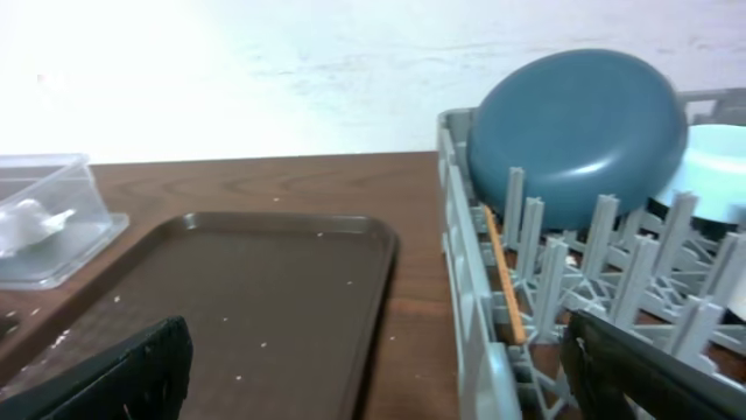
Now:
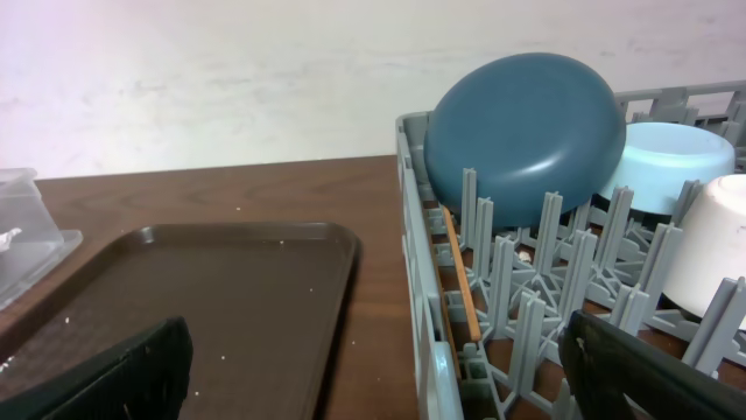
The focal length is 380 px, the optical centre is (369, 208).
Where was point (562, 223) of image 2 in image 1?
[614, 227]
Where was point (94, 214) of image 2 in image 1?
[141, 199]
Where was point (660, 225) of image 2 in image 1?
[729, 234]
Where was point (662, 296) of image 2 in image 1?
[727, 310]
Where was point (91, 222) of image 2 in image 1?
[138, 206]
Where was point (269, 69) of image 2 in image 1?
[312, 62]
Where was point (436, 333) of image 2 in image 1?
[489, 333]
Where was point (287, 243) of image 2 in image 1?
[325, 235]
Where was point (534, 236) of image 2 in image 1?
[581, 239]
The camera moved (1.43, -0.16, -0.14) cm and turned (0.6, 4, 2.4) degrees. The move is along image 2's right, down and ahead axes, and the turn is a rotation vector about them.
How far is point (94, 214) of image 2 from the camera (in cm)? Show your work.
Match in image 1: (141, 199)
Lens distortion: small
With the camera's turn undone = (141, 199) rotated by (-0.6, -4, -2.4) degrees = (103, 213)
Shift in x = 103 − 94 = 9 px, too small to triangulate
Depth by eye ≈ 55.0 cm
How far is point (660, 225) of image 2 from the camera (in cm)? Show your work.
Match in image 1: (729, 234)
Lens distortion: small
With the camera's turn undone = (729, 234) rotated by (-0.6, -4, -2.4) degrees = (683, 223)
Shift in x = 683 − 660 = 23 px
Pixels from centre = 683 − 369 = 314 px
Depth = (focal length × move right − pixels from centre × move ahead) / shift = (380 × 1.43 − 314 × (-0.14)) / 23 = (543.4 − (-43.96)) / 23 = 587.36 / 23 = 25.5 cm
